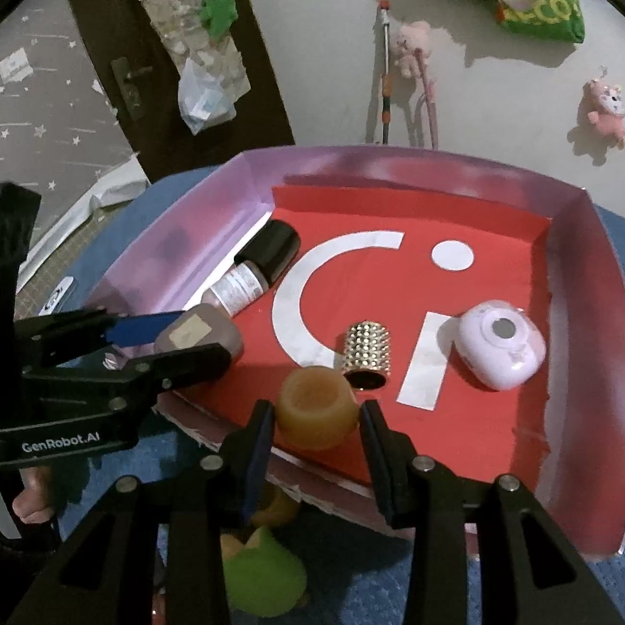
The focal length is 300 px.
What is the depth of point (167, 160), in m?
0.79
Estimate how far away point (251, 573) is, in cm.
8.9
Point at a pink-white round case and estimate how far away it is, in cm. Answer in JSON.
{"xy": [499, 344], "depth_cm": 12.6}
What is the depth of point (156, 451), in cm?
16.4
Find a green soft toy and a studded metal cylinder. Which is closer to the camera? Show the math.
Green soft toy: at (262, 577), depth ≈ 8.9 cm
Studded metal cylinder: at (365, 353), depth ≈ 14.5 cm
Comparison: 8.9 < 14.5
Answer: green soft toy
